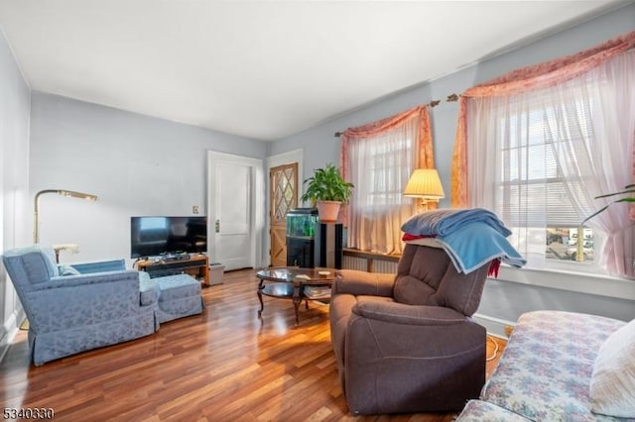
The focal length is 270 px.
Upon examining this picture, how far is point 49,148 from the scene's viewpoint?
10.8 feet

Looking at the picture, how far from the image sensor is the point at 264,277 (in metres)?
2.74

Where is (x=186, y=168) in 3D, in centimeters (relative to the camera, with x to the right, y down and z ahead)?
(-213, -68, 438)

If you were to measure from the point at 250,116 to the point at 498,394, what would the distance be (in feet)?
13.2

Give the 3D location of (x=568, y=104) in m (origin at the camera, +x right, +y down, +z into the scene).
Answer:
(1.88, -0.80, 2.03)

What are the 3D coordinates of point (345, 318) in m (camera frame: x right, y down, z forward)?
(0.18, 0.69, 1.73)

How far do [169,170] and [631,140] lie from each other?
4993mm

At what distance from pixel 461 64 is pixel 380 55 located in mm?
819

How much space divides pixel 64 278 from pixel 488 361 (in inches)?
130

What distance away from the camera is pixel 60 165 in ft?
11.0

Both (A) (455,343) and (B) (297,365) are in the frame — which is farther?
(B) (297,365)

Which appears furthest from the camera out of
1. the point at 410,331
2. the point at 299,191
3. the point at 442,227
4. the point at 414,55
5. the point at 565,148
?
the point at 299,191

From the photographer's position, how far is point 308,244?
3.62 meters

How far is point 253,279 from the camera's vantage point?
446cm

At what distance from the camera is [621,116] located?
1.81 metres

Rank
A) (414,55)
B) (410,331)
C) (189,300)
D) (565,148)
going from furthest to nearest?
1. (189,300)
2. (414,55)
3. (565,148)
4. (410,331)

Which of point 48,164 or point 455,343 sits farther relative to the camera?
point 48,164

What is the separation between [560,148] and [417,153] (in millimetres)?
1179

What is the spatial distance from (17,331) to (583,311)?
4748 mm

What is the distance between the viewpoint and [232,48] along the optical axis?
7.69 ft

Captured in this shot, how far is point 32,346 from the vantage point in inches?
77.4

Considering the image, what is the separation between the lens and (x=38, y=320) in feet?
6.53

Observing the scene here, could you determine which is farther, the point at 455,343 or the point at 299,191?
the point at 299,191
